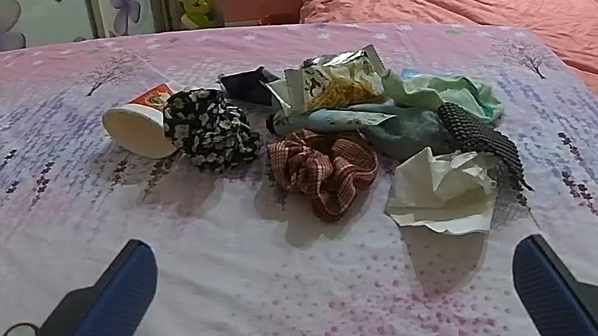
Q: Along the image's horizontal, which way should someone push the crumpled white tissue to move it toward the floral scrunchie located at (210, 128), left or right?
A) right
B) left
A: B)
Q: If the image were rotated 90 degrees clockwise, would the plaid scrunchie located at (324, 167) be above or below the tipped paper cup?
A) below
B) above
A: A)
Q: From the camera's view, to catch the plaid scrunchie located at (324, 167) before it topples sideways into the tipped paper cup, put the support on its left or right side?
A) right
B) left
A: B)
Q: Suppose you tipped the photo onto its side so its top edge faced right. Which of the tipped paper cup or the crumpled white tissue would sit nearer the right edge?
A) the tipped paper cup
B) the crumpled white tissue
A: A)
Q: In a mirrored, selfie-style preview of this shot, which way from the snack wrapper is the crumpled white tissue: right or left?
A) right
B) left
A: B)
